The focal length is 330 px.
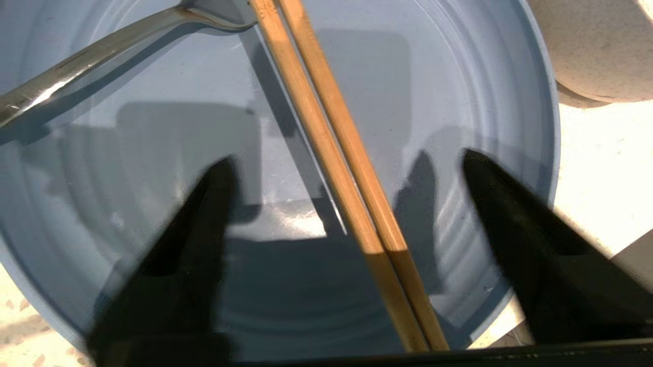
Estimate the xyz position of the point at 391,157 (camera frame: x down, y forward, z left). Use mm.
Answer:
(-13, 135, -28)

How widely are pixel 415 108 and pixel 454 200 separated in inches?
1.64

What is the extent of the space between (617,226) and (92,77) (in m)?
0.240

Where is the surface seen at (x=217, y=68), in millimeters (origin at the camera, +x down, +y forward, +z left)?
(-50, 136, 44)

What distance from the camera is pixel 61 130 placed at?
0.114 metres

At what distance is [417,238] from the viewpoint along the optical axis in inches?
5.40

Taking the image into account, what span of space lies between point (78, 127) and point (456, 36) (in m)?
0.147

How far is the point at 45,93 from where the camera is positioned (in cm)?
10.8

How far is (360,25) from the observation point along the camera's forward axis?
13.2cm

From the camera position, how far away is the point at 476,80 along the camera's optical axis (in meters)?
0.132

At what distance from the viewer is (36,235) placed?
0.105m

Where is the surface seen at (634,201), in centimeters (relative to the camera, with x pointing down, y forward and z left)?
(0.6, 16.2, -15.6)

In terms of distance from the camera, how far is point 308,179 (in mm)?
139

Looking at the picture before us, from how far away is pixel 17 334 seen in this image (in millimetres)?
111

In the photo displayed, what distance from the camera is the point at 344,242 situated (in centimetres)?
14.0

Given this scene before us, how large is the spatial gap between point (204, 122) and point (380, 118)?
72mm

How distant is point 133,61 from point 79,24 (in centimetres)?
1.9

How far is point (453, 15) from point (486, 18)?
0.013m
